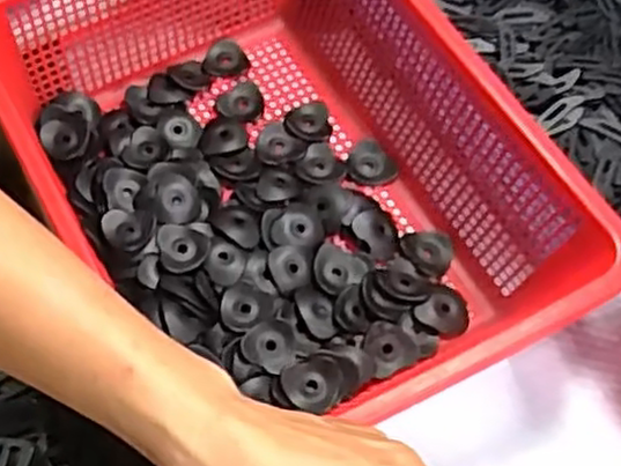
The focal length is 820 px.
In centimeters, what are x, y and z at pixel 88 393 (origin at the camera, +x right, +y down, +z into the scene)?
(-8.1, 5.9, 28.7)

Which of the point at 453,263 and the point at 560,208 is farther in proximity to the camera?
the point at 453,263

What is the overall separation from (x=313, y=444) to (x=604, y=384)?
0.31m

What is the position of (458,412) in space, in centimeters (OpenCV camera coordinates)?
(8.8, 11.1, 52.9)

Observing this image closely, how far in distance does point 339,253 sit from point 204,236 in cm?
9.1

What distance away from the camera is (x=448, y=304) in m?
0.56

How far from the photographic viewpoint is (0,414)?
46.4 centimetres

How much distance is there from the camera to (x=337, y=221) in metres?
0.56

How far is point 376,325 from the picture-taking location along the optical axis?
53.4 cm

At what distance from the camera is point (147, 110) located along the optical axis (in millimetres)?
592

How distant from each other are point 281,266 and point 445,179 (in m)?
0.13

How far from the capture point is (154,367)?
0.29 metres

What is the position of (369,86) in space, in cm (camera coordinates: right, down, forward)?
(3.9, -10.6, 61.1)

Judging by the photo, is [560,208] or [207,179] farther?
[207,179]

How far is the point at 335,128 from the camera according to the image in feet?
2.00

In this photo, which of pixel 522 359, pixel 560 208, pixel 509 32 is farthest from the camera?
pixel 509 32

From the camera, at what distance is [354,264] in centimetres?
55.6

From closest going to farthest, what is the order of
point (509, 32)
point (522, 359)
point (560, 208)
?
point (560, 208)
point (522, 359)
point (509, 32)

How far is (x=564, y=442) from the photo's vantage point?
53.4 cm

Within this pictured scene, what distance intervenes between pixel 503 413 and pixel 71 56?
374 millimetres

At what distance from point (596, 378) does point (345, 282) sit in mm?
165

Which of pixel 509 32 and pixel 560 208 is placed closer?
pixel 560 208

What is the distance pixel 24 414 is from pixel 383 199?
284mm
